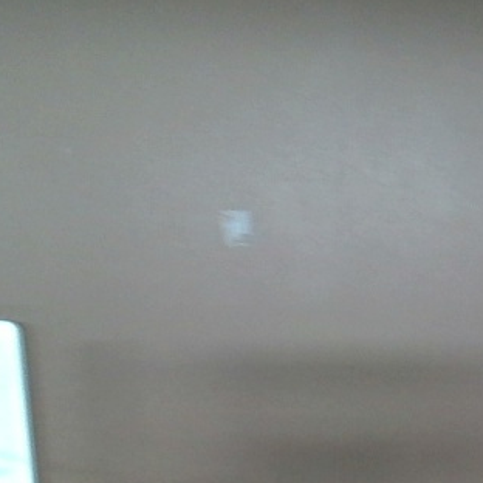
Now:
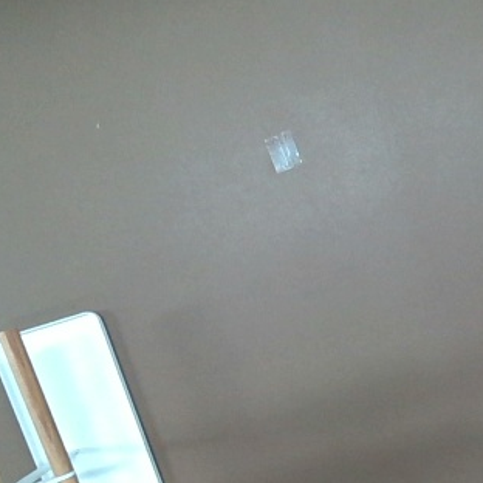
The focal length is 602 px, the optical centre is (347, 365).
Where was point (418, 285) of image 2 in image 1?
[329, 387]
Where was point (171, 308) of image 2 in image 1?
[89, 340]
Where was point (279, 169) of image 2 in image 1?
[227, 242]
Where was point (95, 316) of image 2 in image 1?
[14, 326]
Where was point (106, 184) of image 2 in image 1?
[58, 206]
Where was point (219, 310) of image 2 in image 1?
[135, 355]
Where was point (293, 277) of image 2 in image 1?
[213, 346]
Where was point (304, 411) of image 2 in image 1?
[190, 471]
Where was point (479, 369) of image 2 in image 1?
[365, 480]
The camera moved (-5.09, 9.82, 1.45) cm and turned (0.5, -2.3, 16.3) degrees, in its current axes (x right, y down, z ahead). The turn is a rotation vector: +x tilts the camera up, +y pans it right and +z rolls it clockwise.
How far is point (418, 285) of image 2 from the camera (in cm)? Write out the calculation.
Match in image 1: (329, 387)
Lens distortion: small
With the camera's turn undone = (329, 387) rotated by (-0.5, 2.3, -16.3) degrees = (360, 393)
Shift in y = 393 - 285 = 108 px
Pixels from centre = 393 - 365 = 28 px
Depth = (focal length * move down - pixels from centre * move ahead) / shift = (602 * 9.82 - 28 * 1.45) / 108 = (5911.64 - 40.6) / 108 = 5871.04 / 108 = 54.4 cm
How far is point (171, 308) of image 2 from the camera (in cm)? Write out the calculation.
Match in image 1: (89, 340)
Lens distortion: small
With the camera's turn undone = (89, 340) rotated by (-0.5, 2.3, -16.3) degrees = (121, 414)
Shift in y = 414 - 308 = 106 px
Pixels from centre = 414 - 365 = 49 px
Depth = (focal length * move down - pixels from centre * move ahead) / shift = (602 * 9.82 - 49 * 1.45) / 106 = (5911.64 - 71.05) / 106 = 5840.59 / 106 = 55.1 cm
